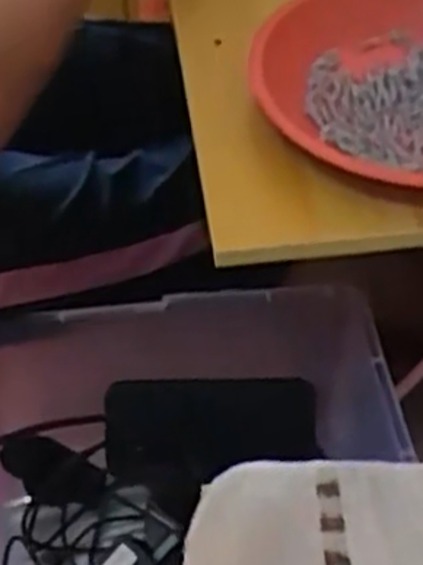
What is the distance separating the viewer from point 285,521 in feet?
1.345

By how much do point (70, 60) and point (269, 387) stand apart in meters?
0.367

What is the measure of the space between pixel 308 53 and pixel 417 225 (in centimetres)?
15.7

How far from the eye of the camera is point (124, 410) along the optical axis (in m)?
0.737

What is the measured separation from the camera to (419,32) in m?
0.597

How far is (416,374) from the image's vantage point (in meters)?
0.869

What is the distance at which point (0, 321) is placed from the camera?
0.683m

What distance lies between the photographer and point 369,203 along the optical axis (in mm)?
515

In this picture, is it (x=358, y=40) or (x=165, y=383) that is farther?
(x=165, y=383)

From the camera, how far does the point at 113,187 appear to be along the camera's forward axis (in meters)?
0.720

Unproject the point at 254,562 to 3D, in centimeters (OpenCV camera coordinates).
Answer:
(1.8, 11.9, 39.7)

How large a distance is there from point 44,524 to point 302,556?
15.28 inches

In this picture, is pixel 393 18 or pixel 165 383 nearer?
pixel 393 18

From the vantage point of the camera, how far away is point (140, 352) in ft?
2.382

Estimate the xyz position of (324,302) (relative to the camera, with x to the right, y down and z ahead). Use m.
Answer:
(0.085, 0.016, 0.710)

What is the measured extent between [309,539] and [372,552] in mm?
27

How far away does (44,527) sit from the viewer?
74.0 centimetres

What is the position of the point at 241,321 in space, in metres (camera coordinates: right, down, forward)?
(0.023, 0.031, 0.720)

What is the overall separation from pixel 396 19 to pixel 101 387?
1.142 feet
